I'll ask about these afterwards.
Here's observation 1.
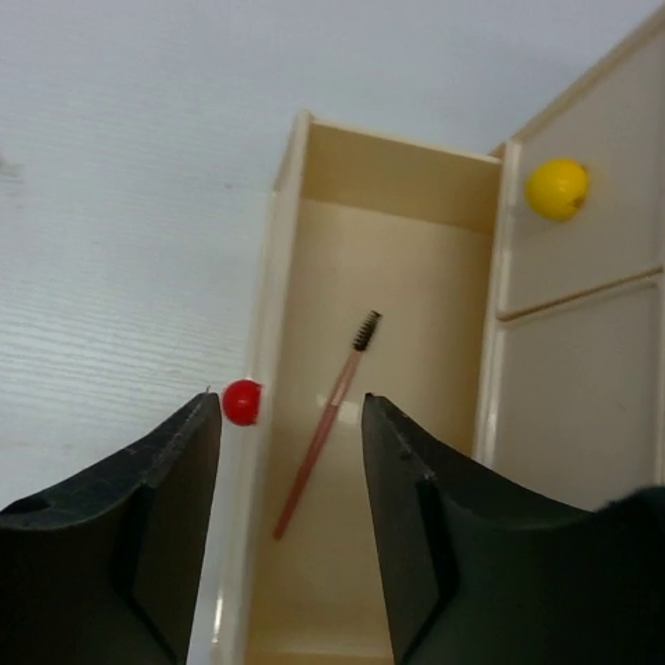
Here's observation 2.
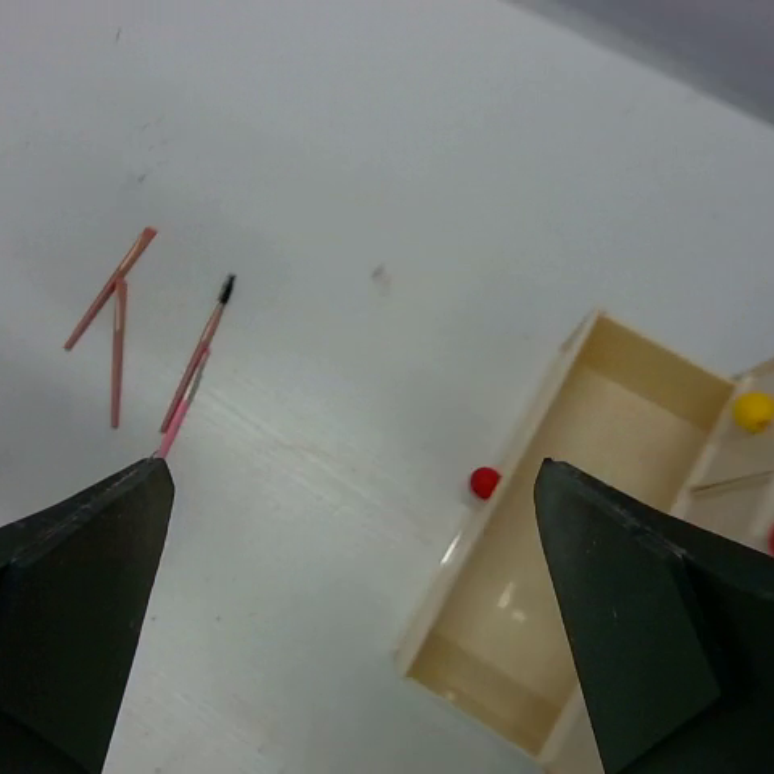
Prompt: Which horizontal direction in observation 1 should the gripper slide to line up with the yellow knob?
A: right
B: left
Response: A

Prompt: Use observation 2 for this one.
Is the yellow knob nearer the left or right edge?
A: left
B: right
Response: B

